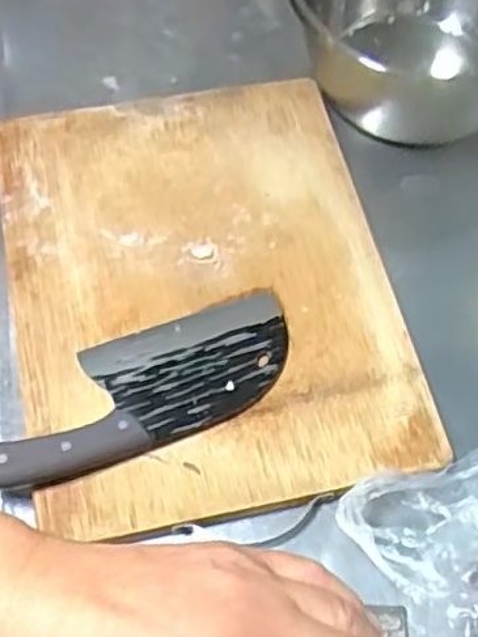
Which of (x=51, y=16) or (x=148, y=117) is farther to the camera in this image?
(x=51, y=16)

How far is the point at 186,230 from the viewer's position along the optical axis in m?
0.671

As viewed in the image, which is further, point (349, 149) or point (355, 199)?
point (349, 149)

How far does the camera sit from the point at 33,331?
61.3 centimetres

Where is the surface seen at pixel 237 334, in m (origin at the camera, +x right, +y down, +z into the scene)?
(-0.001, 0.012, 0.608)

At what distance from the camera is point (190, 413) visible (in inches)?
22.22

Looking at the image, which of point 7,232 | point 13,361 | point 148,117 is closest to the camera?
point 13,361

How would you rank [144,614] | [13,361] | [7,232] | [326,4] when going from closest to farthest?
[144,614] → [13,361] → [7,232] → [326,4]

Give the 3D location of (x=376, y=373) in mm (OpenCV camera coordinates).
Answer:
(104, 41, 594)

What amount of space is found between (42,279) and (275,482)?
0.248 metres

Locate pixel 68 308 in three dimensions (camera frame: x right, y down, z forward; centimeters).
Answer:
(-13.1, -0.7, 62.5)

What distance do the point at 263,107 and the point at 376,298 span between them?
227 millimetres

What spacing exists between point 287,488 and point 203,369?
11.1 centimetres

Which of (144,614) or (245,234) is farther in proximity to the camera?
(245,234)

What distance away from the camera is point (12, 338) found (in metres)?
0.619

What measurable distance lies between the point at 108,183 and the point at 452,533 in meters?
0.408

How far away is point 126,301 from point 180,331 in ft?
0.167

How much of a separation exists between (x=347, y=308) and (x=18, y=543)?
1.278 feet

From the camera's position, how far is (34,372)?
0.591 metres

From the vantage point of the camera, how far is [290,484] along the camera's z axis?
1.772 ft

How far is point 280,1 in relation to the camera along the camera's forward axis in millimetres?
858

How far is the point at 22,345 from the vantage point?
1.993ft

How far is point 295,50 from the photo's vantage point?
0.841 meters
